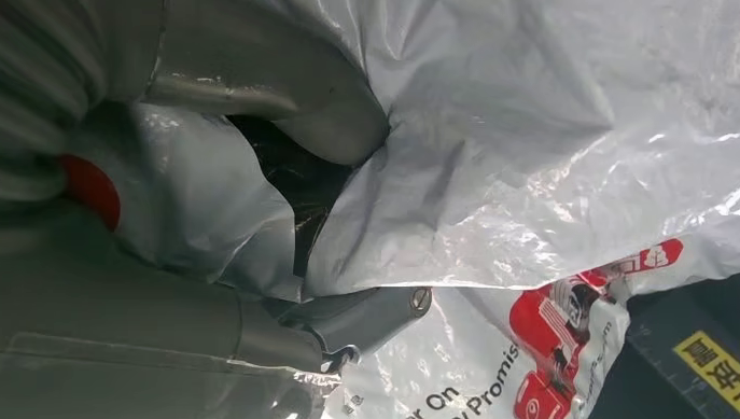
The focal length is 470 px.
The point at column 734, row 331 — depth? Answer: 23.6 centimeters
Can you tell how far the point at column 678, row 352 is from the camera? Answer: 24.0 centimeters
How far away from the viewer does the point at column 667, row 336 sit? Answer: 24.6 centimeters
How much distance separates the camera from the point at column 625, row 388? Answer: 23.9 centimeters
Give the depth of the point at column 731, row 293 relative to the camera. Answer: 24.6 centimeters
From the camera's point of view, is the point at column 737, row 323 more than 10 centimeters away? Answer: yes
